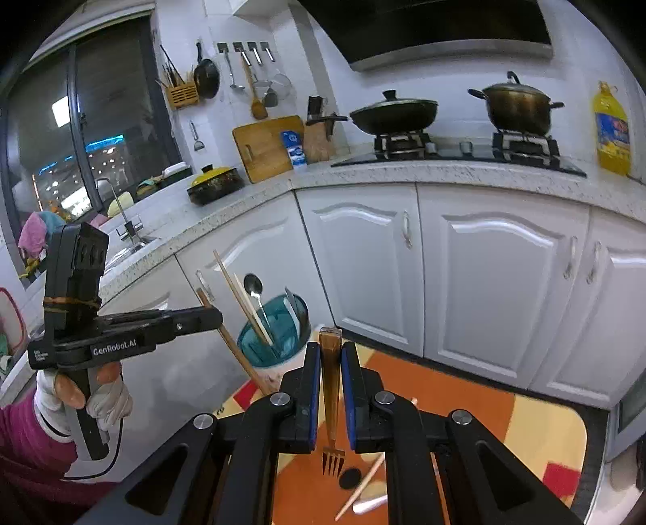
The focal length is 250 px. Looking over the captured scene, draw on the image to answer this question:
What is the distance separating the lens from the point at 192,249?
2.036 ft

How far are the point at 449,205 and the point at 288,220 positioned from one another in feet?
1.801

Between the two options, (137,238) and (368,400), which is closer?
(368,400)

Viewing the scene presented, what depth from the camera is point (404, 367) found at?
38.7cm

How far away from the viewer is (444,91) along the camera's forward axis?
0.716 metres

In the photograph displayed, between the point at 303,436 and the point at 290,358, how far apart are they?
25.8 cm

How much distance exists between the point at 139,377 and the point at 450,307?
0.958 meters

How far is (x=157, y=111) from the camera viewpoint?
87.8cm

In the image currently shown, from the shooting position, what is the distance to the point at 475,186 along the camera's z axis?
0.450 m

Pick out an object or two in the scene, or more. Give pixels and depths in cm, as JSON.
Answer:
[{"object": "loose chopstick", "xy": [359, 491], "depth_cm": 23.3}, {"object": "wooden-handled fork", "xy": [332, 404], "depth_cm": 12.2}]

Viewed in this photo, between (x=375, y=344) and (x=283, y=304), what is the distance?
0.774 metres

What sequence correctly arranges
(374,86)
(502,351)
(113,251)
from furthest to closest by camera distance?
1. (374,86)
2. (113,251)
3. (502,351)

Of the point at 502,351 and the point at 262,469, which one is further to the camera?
the point at 502,351

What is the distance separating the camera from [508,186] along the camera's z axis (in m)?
0.380

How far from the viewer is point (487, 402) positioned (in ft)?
0.921

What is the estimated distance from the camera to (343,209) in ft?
2.470

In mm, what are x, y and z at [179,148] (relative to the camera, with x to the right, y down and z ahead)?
(-763, -729, 993)

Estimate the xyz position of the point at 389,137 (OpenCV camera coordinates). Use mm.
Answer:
(216, -508, 718)
